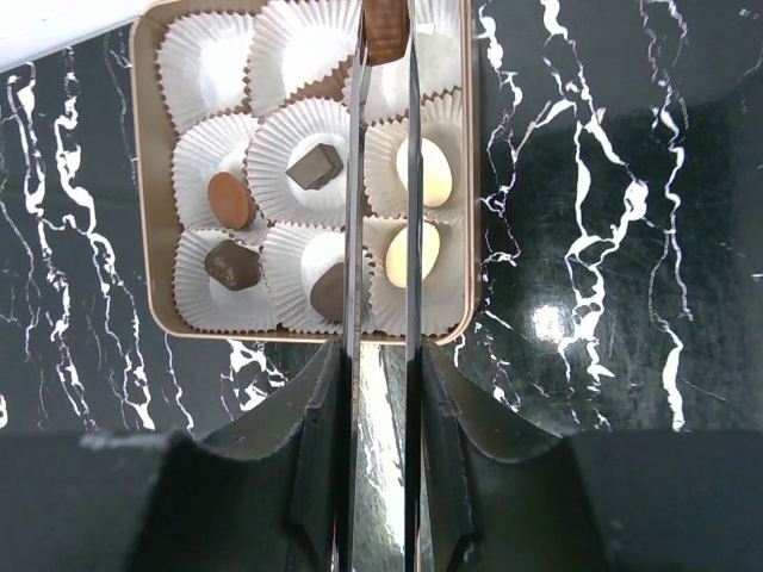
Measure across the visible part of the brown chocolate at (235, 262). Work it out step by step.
Physical size ≈ 2.7 cm
Edges: (224, 287), (243, 247)
Size in pixels = √((243 - 224)² + (287 - 247)²) = 44 px
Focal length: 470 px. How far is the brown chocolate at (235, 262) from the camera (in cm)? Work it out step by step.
Depth = focal length · physical size / size in pixels = 470 · 2.7 / 44 = 28.8 cm
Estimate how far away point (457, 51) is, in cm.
24.1
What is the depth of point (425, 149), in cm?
25.3
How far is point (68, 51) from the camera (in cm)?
33.5
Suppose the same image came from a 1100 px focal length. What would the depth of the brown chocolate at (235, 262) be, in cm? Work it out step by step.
Depth = focal length · physical size / size in pixels = 1100 · 2.7 / 44 = 67.5 cm
